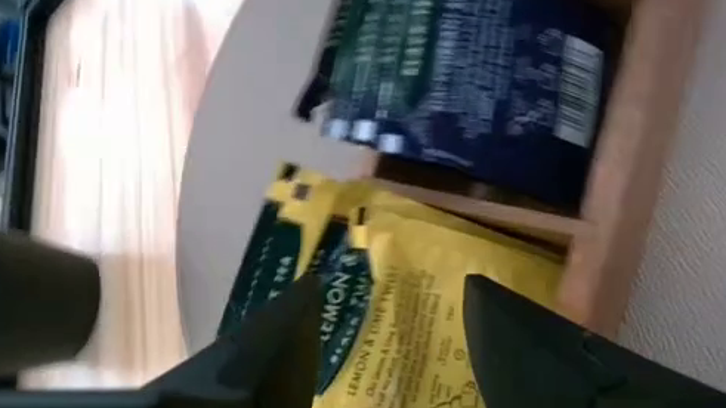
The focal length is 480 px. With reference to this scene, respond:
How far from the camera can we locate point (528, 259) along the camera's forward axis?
132mm

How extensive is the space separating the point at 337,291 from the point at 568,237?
0.060 metres

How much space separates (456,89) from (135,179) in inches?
11.39

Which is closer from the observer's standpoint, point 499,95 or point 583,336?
point 583,336

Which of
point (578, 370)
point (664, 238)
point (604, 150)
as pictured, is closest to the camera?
point (578, 370)

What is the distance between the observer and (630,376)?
0.061 m

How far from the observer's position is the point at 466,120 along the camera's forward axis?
0.423 feet

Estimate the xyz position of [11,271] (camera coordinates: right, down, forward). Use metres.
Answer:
(-0.218, 0.042, 0.287)

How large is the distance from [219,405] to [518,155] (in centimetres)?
10.9

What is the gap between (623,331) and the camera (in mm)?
146

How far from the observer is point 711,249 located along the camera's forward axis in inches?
5.44

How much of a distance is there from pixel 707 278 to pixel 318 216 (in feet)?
0.368

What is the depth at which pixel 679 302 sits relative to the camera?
0.140 metres

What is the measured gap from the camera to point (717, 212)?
0.140 metres

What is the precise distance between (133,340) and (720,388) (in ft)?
0.979

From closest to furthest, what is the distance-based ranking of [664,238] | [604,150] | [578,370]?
[578,370] < [604,150] < [664,238]

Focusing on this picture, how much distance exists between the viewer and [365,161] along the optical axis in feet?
0.503

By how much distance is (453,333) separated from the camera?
12.8 centimetres

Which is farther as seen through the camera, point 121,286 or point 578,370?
point 121,286

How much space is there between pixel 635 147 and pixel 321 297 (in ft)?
0.264

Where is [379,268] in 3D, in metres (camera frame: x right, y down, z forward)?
(0.004, 0.017, 0.127)

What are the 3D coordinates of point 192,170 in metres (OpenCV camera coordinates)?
(-0.108, -0.021, 0.302)

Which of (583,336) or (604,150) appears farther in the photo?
(604,150)
